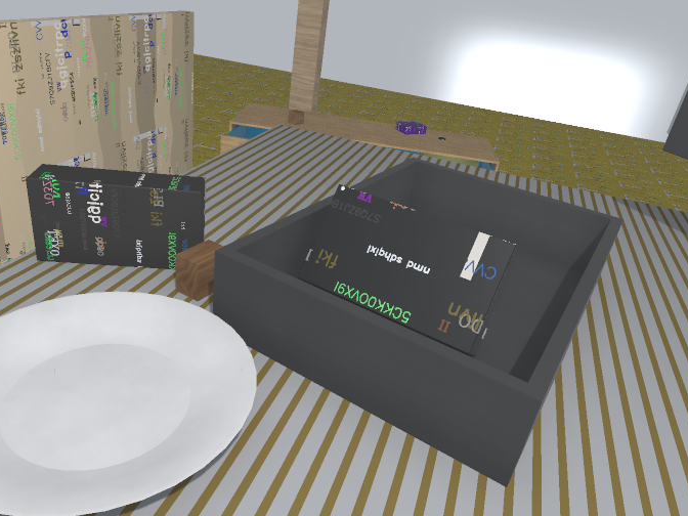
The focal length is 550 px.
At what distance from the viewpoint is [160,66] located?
38.82 inches

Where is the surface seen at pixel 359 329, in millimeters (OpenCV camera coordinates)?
(11, 50, 385)

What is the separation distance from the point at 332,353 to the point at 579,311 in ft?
0.635

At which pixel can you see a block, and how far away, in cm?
[197,270], 48.6 cm

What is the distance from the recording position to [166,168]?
3.584 ft

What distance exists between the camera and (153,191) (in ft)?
1.644

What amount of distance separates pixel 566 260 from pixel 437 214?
16.6 centimetres

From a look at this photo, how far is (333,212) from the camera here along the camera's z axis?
0.519 meters

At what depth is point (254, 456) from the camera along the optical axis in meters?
0.355

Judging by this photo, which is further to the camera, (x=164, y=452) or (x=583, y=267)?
(x=583, y=267)

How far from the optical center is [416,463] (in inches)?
14.63

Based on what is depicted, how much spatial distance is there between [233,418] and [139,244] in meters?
0.244

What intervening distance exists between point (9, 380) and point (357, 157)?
687 mm

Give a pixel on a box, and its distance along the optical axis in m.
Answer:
(115,216), 0.508 m

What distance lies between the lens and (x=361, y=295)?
49.1 cm

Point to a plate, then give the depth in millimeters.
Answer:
[80, 404], 365 millimeters

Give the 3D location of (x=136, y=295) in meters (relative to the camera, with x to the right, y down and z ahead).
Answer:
(-0.175, 0.031, 0.454)

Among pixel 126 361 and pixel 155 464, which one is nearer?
pixel 155 464

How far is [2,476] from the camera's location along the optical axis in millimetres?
301
